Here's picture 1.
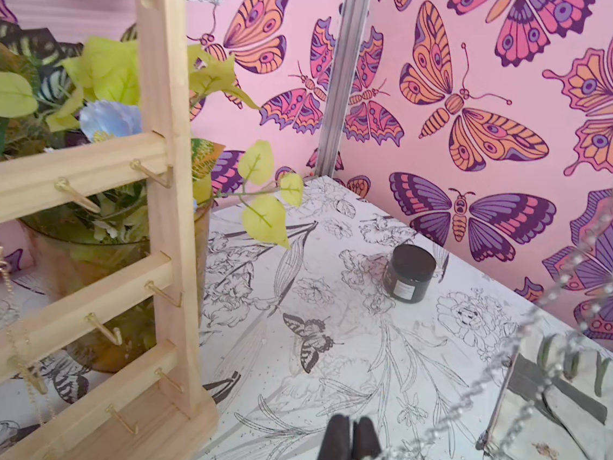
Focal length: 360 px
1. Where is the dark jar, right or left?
right
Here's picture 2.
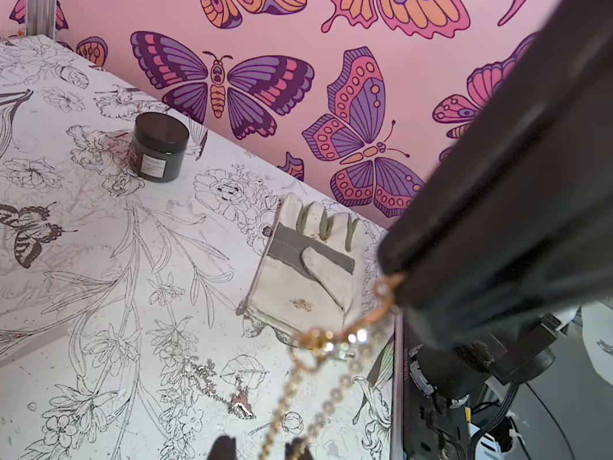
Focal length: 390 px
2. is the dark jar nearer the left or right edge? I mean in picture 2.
left
